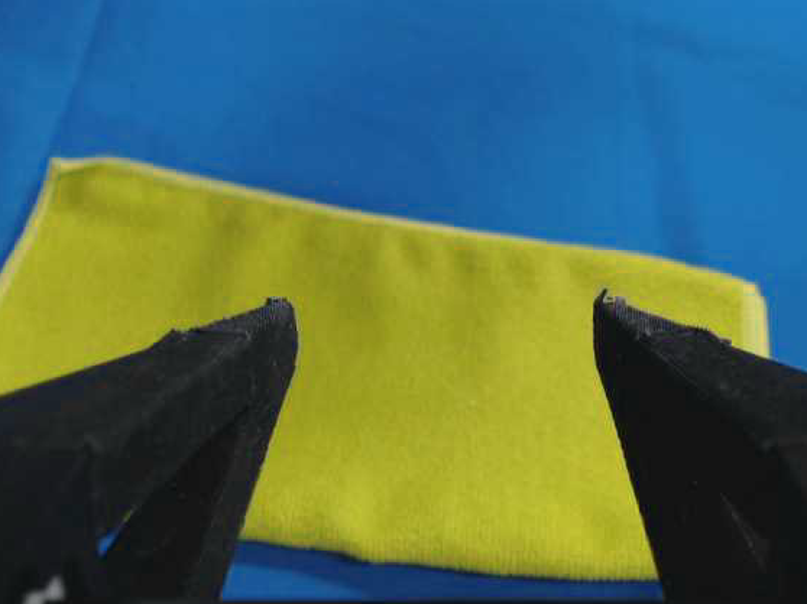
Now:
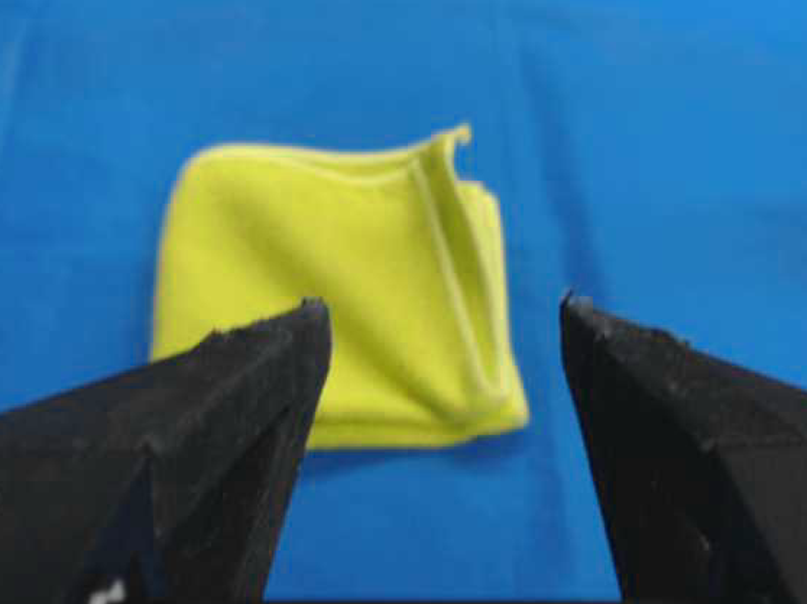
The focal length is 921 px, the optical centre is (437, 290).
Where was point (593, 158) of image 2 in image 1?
[713, 206]
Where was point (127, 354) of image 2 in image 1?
hidden
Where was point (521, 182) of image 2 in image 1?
[631, 225]
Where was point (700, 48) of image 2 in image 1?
out of view
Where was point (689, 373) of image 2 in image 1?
on the gripper
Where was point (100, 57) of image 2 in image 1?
[178, 30]
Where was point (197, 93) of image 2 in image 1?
[280, 82]
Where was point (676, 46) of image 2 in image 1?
out of view
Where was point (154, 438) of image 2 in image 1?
on the gripper
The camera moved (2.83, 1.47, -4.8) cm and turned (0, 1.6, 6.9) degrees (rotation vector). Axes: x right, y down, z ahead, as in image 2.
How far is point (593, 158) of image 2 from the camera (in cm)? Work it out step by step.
Match in image 1: (713, 206)
Lens distortion: small
Corrected for the turn = (713, 206) rotated by (0, -1.6, -6.9) degrees = (673, 176)
Shift in x = 673 - 593 = 80 px
Pixels from centre = 673 - 437 = 236 px
Depth = (focal length · move right - pixels from centre · move ahead) / shift = (921 · 2.83 - 236 · (-4.8)) / 80 = (2606.43 - (-1132.8)) / 80 = 3739.23 / 80 = 46.7 cm
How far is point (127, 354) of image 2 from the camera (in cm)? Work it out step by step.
Match in image 1: hidden, so can't triangulate
Depth ≈ 39.6 cm
